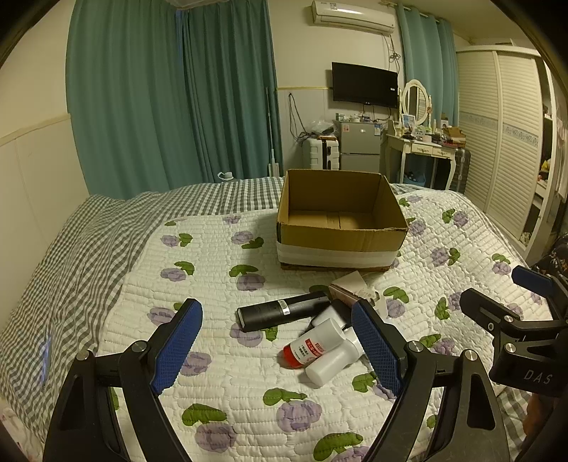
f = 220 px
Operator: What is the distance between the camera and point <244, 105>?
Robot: ~1930 millimetres
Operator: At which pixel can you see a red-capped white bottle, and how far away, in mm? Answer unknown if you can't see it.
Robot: <312, 347>, 242 millimetres
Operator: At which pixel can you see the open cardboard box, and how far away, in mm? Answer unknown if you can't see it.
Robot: <341, 245>, 337 millimetres
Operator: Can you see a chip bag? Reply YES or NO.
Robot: NO
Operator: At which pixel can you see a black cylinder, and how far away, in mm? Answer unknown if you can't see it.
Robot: <280, 309>, 316 millimetres
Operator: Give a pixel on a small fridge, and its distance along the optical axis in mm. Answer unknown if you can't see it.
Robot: <359, 146>, 1754 millimetres
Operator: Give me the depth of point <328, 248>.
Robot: ~344 millimetres
